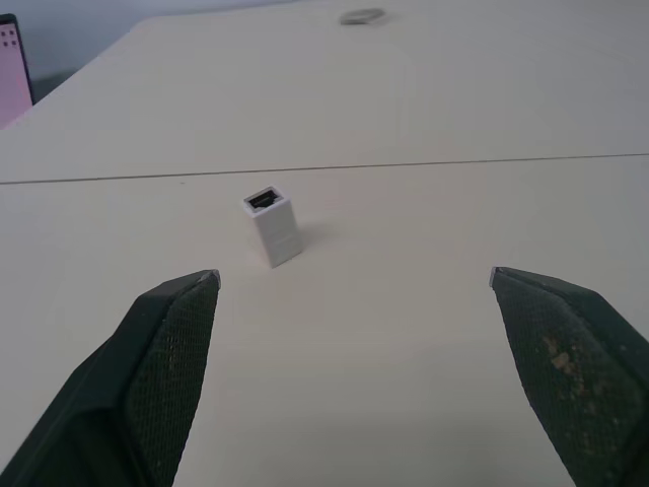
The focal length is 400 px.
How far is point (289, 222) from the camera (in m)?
0.20
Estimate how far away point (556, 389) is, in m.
0.07
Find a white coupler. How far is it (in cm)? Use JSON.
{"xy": [272, 224], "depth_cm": 19.3}
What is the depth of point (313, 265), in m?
0.20
